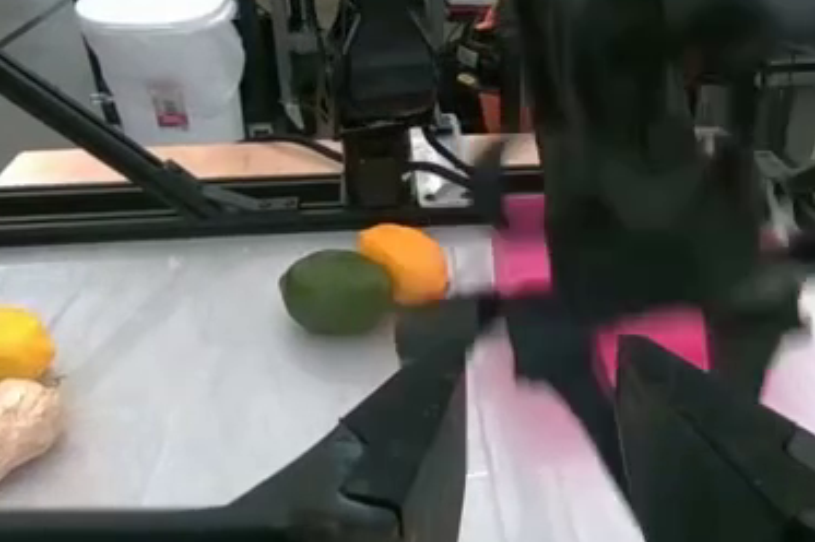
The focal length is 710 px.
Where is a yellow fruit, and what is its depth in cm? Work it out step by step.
Pixel: (398, 248)
Endpoints: (389, 274), (433, 241)
Apparent span = √((433 - 389)² + (274 - 241)²) = 55 px
Actual span ≈ 3.9 cm
Depth = focal length · actual span / apparent span = 710 · 3.9 / 55 = 50.3 cm
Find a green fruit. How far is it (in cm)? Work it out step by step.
Pixel: (335, 285)
Endpoints: (282, 292), (392, 292)
Apparent span = 392 - 282 = 110 px
Actual span ≈ 7.2 cm
Depth = focal length · actual span / apparent span = 710 · 7.2 / 110 = 46.5 cm
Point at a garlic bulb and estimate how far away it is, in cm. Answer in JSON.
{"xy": [16, 433], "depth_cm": 36.0}
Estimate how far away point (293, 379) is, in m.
0.443
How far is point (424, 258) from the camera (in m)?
0.482
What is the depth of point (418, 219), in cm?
60.4
